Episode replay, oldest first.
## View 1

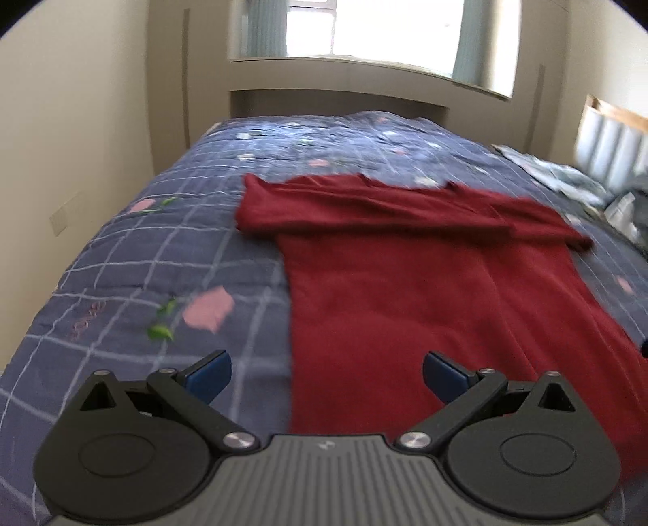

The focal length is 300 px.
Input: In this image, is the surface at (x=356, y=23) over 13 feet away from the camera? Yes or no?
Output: No.
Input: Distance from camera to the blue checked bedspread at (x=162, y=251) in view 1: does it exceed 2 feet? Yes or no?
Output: No.
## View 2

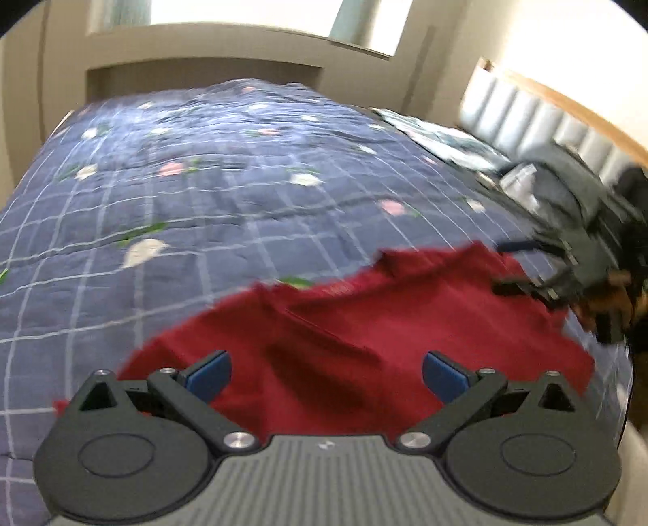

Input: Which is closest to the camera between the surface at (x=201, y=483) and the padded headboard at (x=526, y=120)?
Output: Between the surface at (x=201, y=483) and the padded headboard at (x=526, y=120), the one closer to the camera is the surface at (x=201, y=483).
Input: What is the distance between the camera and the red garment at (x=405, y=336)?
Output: Measured from the camera, the red garment at (x=405, y=336) is 0.8 feet away.
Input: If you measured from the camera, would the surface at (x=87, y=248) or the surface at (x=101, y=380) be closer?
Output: In the depth comparison of the surface at (x=87, y=248) and the surface at (x=101, y=380), the closer one is the surface at (x=101, y=380).
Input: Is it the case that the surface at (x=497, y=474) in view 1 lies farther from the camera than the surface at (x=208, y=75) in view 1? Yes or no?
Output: No.
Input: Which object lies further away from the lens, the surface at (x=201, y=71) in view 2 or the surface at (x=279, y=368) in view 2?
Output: Measured from the camera, the farther of the surface at (x=201, y=71) in view 2 and the surface at (x=279, y=368) in view 2 is the surface at (x=201, y=71) in view 2.
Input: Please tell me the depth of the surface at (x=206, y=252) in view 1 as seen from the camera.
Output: The surface at (x=206, y=252) in view 1 has a depth from the camera of 1.0 feet.
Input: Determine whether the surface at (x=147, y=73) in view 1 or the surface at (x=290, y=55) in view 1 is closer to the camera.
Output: Weighing the surface at (x=147, y=73) in view 1 against the surface at (x=290, y=55) in view 1 for camera distance, the nearer is the surface at (x=147, y=73) in view 1.
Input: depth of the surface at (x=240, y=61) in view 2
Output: Judging by eye, the surface at (x=240, y=61) in view 2 is 4.5 feet from the camera.
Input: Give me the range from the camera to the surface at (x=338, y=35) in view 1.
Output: From where the picture was taken, the surface at (x=338, y=35) in view 1 is about 5.7 feet away.
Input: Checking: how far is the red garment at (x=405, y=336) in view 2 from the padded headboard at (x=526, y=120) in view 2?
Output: From the red garment at (x=405, y=336) in view 2 to the padded headboard at (x=526, y=120) in view 2 it is 5.7 feet.
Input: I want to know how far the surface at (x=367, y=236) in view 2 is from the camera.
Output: The surface at (x=367, y=236) in view 2 is at a depth of 1.3 feet.
